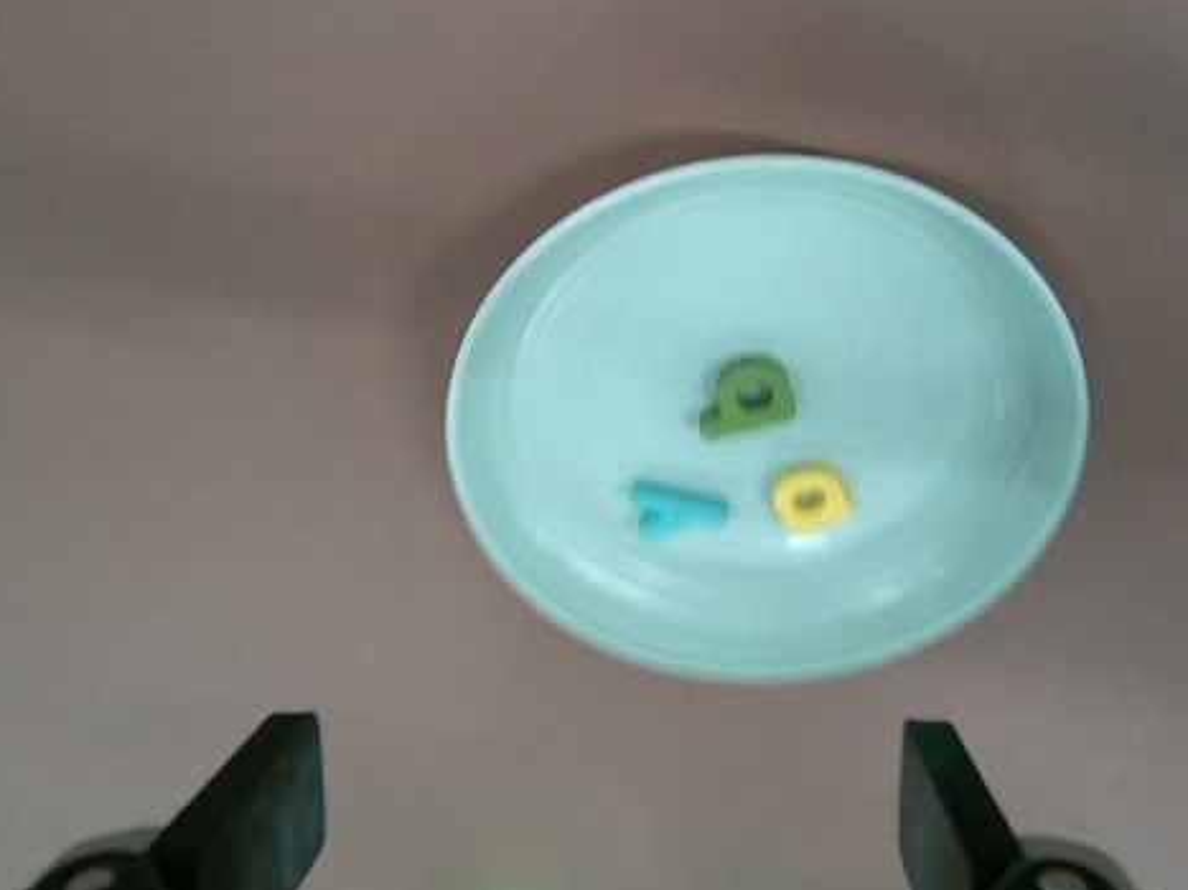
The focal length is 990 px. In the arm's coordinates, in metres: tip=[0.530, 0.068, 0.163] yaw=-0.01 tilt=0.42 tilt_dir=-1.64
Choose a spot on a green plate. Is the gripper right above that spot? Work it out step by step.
Green plate: at (604, 303)
Where the gripper would land: (658, 311)
Error right in the picture ≈ -0.016 m
Error up in the picture ≈ 0.004 m
Picture right, in the arm's axes = (cos(yaw), sin(yaw)) = (cos(-0.01), sin(-0.01)) = (1.000, -0.010)
Picture up, in the arm's axes = (-sin(yaw), cos(yaw)) = (0.010, 1.000)
Move = error right × picture right + error up × picture up = -0.016 × (1.000, -0.010) + 0.004 × (0.010, 1.000) = (-0.016, 0.004) m
New position = tip + move = (0.530, 0.068) + (-0.016, 0.004) = (0.514, 0.072) m
Length of the move = √((-0.016)² + 0.004²) = 0.016 m
Lined up (within 0.02 m)? 0.016 < 0.02, so yes
